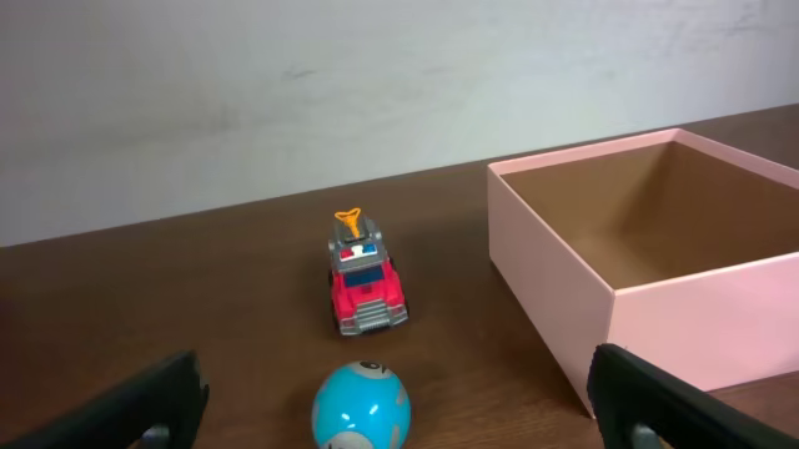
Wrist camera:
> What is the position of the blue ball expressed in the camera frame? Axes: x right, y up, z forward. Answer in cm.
[-2.2, -10.2, 22.6]
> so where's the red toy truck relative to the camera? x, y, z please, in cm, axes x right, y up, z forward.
[-3.0, -5.3, 33.3]
